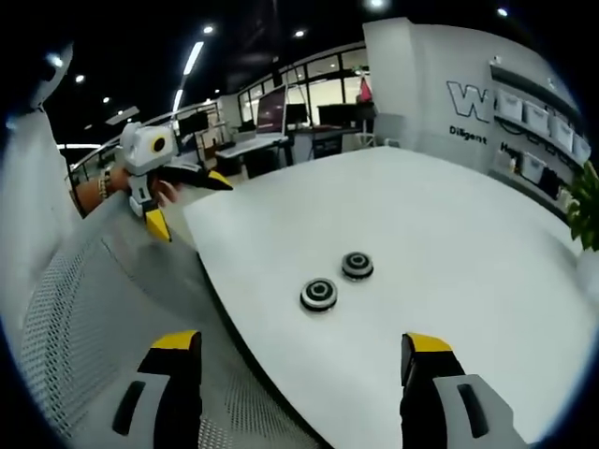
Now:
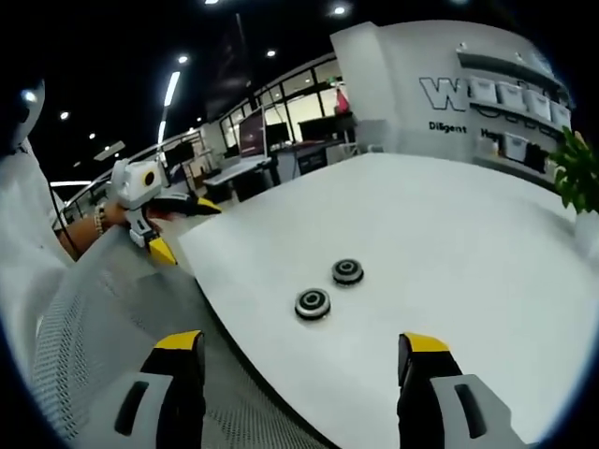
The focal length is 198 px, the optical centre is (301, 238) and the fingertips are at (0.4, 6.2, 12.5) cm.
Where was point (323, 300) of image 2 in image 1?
[330, 292]
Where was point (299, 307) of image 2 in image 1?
[305, 296]
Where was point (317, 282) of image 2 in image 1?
[326, 272]
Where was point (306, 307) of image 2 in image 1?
[312, 297]
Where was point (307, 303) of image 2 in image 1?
[314, 293]
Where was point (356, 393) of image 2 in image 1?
[353, 393]
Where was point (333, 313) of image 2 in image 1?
[338, 306]
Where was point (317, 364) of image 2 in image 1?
[318, 359]
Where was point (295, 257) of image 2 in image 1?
[304, 243]
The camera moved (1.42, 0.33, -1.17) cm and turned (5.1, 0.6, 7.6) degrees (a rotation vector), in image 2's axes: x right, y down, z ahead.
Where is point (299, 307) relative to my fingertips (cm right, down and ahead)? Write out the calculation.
Match in image 1: (305, 296)
Lens distortion: too large to triangulate
Depth by eye ≈ 22.0 cm
Right of the camera ≈ -0.3 cm
Down from the camera ≈ 8.0 cm
Offset = (right, down, depth) - fingertips = (-0.3, 8.0, 22.0) - (0.4, 6.2, 12.5) = (-0.7, 1.8, 9.5) cm
Between the fingers? no
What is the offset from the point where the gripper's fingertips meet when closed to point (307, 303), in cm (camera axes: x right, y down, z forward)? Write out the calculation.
Match in image 1: (314, 293)
Lens distortion: small
Corrected for the turn = (314, 293) rotated by (-5.1, -0.6, -7.6) degrees = (321, 310)
Disparity in x = 321 - 307 = 14 px
Pixels from centre = 321 - 301 = 20 px
Depth = (focal length * move right - pixels from centre * move ahead) / disparity = (198 * 1.42 - 20 * (-1.17)) / 14 = (281.16 - (-23.4)) / 14 = 304.56 / 14 = 21.8 cm
Right of the camera ≈ 0.6 cm
Down from the camera ≈ 7.4 cm
Offset = (right, down, depth) - fingertips = (0.6, 7.4, 21.8) - (0.4, 6.2, 12.5) = (0.2, 1.2, 9.3) cm
Between the fingers? no
